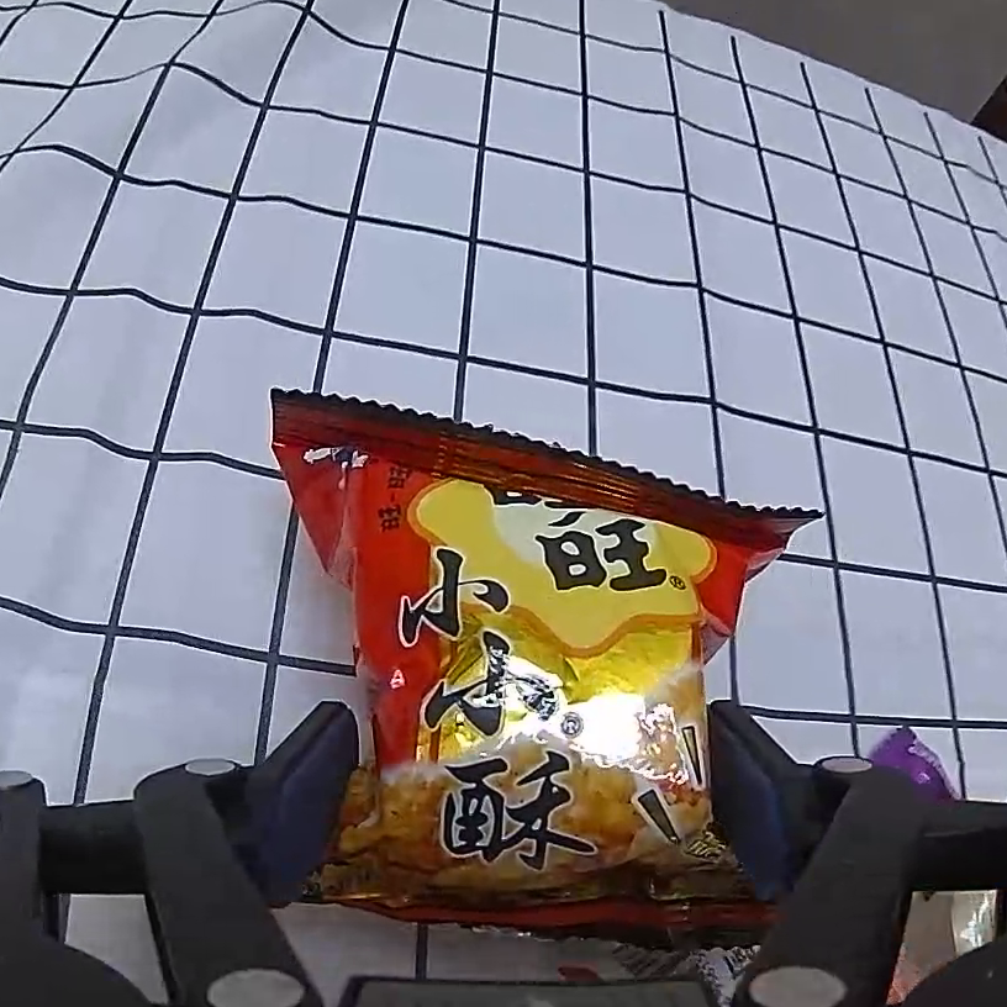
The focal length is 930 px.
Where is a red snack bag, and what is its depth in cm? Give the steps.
Location: (541, 600)
Opposite edges: (468, 918), (546, 445)
Size in the image = √((546 - 468)² + (918 - 445)²) = 479 px
Physical size ≈ 7.7 cm
Depth = focal length · physical size / size in the image = 930 · 7.7 / 479 = 14.9 cm
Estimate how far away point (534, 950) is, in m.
0.180
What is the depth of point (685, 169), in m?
0.332
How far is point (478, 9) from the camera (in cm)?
34.9
